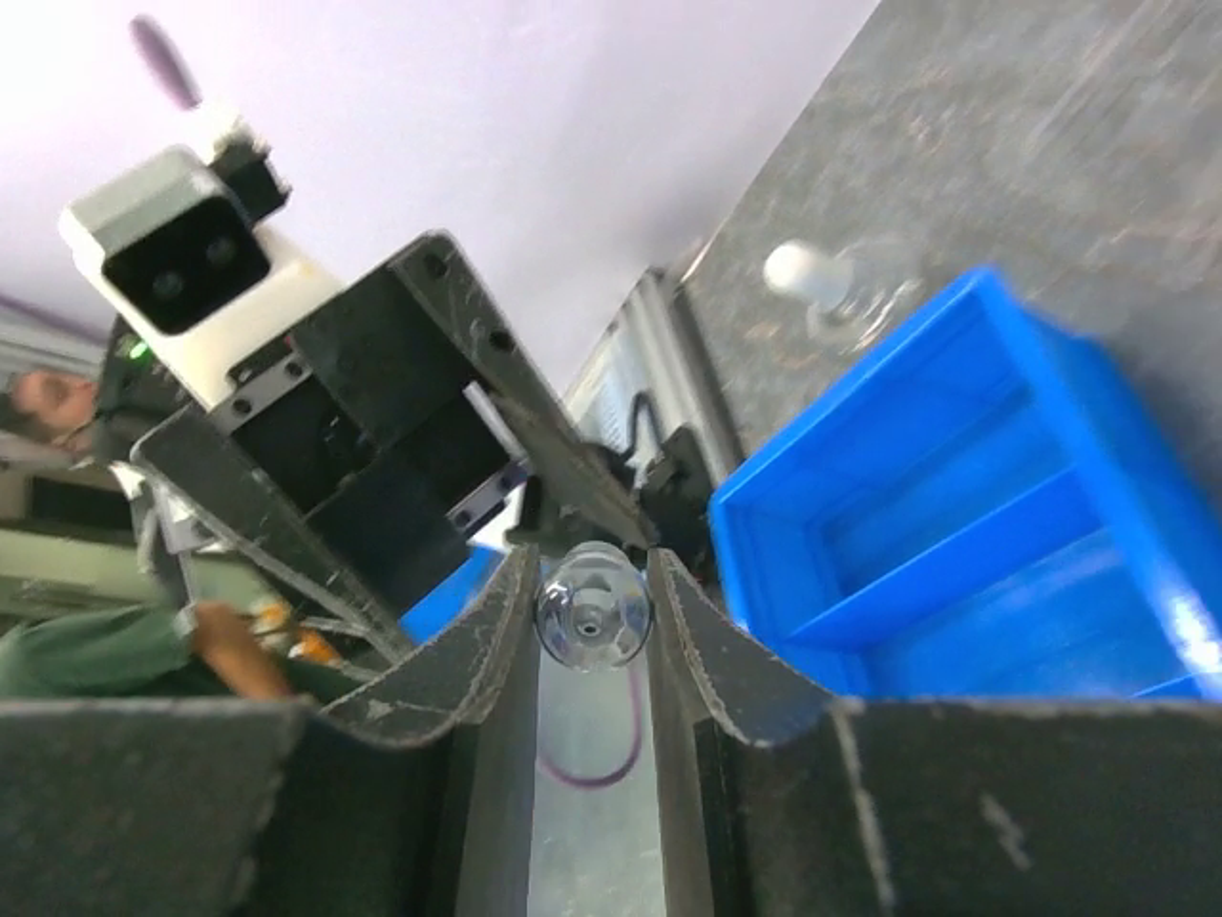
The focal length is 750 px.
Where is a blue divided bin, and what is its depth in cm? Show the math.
Position in the image: (974, 524)
Opposite edges: (726, 482), (1190, 484)
Apparent span = √((1190 - 726)² + (484 - 482)²) = 464 px
Real span ≈ 21.0 cm
Distance from the camera = focal length · real span / apparent span = 750 · 21.0 / 464 = 33.9 cm
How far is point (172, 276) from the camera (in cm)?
21.8
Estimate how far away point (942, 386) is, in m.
0.364
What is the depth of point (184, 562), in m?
0.723
